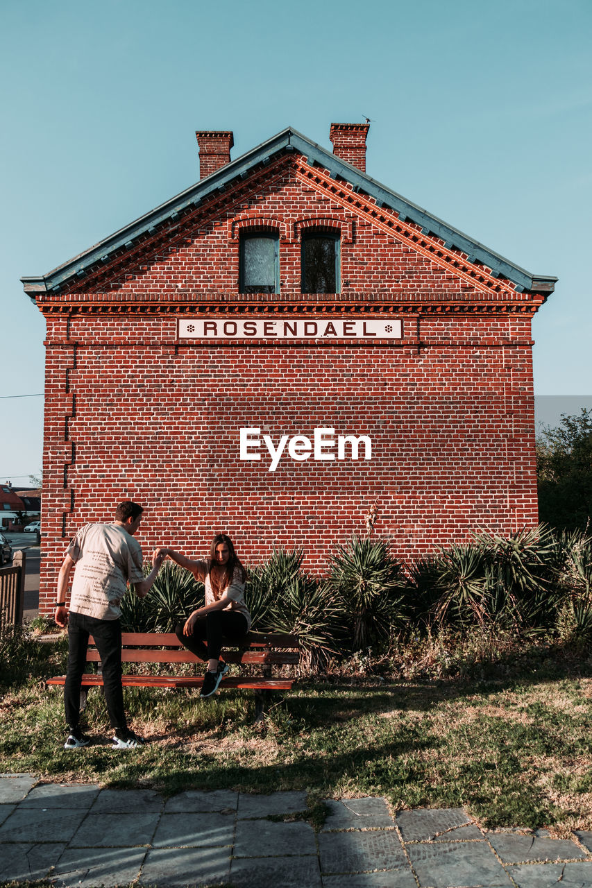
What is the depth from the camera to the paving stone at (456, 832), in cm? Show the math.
Opposite edges: (435, 837), (482, 834)
Real size across the view ≈ 28.0 cm
Size in pixels = √((482 - 435)² + (837 - 834)²) = 47 px
Focal length ≈ 660 px
Depth = focal length × real size / size in pixels = 660 × 28.0 / 47 = 393.2 cm
